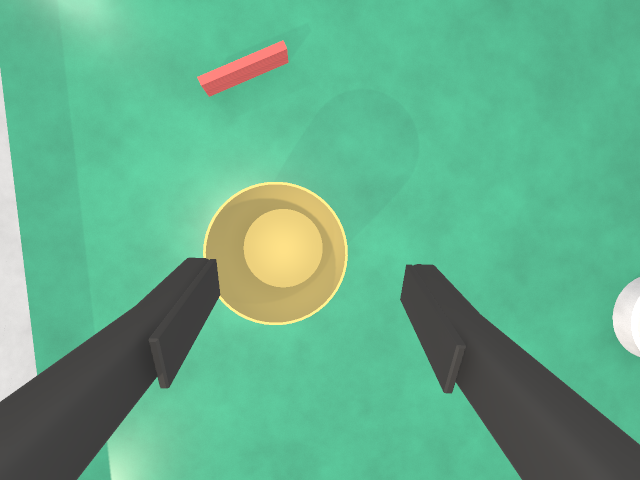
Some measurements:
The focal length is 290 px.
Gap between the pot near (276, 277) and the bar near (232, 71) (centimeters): 11.3
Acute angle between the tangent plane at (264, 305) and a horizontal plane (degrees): 80
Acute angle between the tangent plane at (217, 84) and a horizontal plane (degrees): 89
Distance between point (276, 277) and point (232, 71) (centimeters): 18.9
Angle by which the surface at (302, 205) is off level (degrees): 77
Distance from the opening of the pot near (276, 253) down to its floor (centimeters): 6.9
